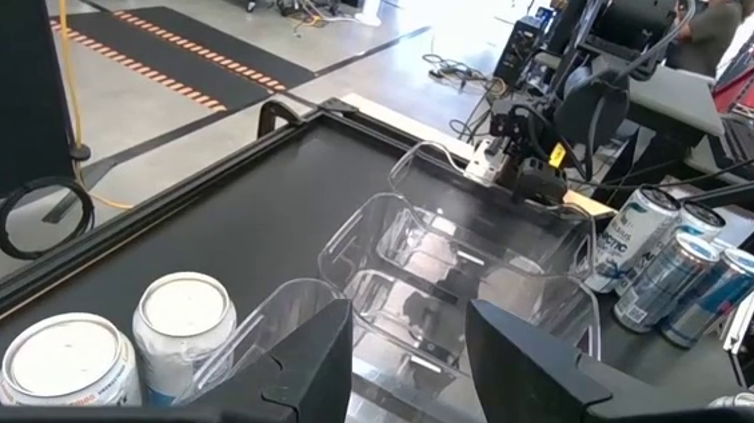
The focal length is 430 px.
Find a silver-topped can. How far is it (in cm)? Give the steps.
Pixel: (739, 272)
Edge pixels: (669, 339), (752, 256)
Span in the image = √((752 - 669)² + (339 - 256)²) = 117 px
Real span ≈ 14.1 cm
Distance = focal length × real span / span in the image = 430 × 14.1 / 117 = 51.8 cm
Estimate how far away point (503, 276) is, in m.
0.59
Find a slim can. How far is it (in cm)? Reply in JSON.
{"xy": [647, 214], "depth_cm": 54.0}
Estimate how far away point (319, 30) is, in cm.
409.8
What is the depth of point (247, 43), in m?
3.39
